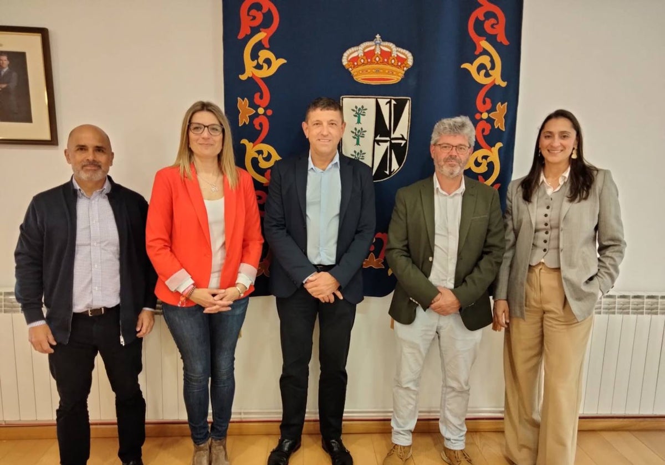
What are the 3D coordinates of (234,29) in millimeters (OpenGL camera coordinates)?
(-503, 1039, -2148)

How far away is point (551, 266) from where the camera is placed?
1.95m

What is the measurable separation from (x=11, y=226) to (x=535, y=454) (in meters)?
3.04

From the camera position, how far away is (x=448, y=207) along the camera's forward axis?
202 centimetres

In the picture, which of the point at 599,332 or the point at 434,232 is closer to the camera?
the point at 434,232

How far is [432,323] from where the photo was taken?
6.79 feet

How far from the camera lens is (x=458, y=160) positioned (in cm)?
195

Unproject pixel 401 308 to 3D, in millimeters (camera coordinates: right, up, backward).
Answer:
(342, -377, -2080)

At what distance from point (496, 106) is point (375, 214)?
0.89 m

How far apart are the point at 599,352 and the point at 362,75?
2.11 m

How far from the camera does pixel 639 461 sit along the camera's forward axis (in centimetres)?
230

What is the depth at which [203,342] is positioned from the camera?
6.46 ft

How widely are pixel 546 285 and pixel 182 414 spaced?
210cm

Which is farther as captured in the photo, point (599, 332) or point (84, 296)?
point (599, 332)

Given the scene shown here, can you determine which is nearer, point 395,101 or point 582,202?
point 582,202

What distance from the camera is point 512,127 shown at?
7.50ft

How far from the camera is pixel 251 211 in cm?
201

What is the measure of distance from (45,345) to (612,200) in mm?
2595

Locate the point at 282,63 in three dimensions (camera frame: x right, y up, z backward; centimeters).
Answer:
(-26, 88, -219)

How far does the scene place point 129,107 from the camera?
7.32ft

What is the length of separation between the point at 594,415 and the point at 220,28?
313 cm
